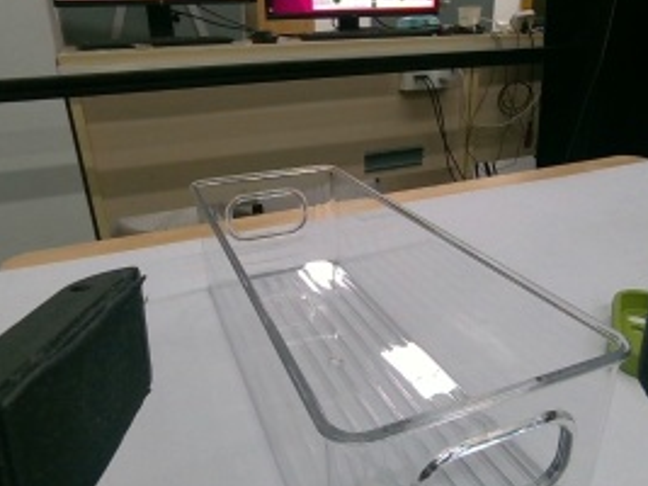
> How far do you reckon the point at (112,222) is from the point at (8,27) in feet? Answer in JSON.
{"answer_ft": 1.7}
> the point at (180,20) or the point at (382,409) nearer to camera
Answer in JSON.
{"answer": "point at (382,409)"}
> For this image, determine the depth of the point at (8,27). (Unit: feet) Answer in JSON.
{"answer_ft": 3.9}
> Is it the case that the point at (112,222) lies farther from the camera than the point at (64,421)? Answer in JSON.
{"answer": true}
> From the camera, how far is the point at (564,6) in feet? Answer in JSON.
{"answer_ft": 4.5}
